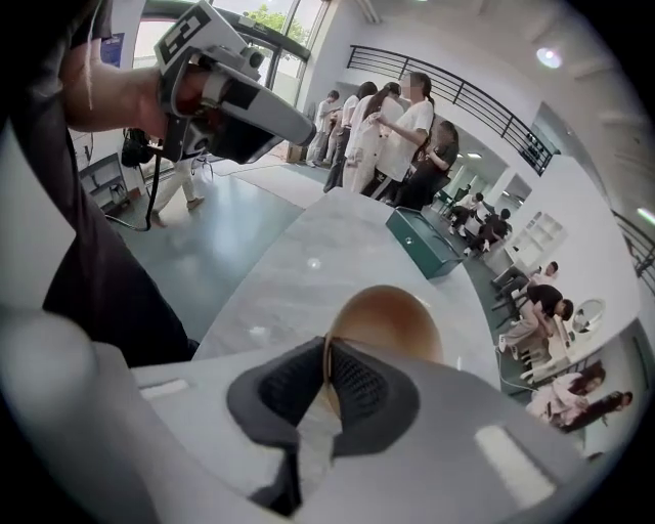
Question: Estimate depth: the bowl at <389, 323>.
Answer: The bowl at <389, 323> sits about 0.14 m away.

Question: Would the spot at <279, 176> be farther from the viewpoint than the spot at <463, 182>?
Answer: No.

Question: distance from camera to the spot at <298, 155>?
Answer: I'd estimate 3.09 m.

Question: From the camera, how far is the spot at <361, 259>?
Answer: Its depth is about 0.38 m.

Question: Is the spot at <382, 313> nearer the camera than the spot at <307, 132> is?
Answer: No.

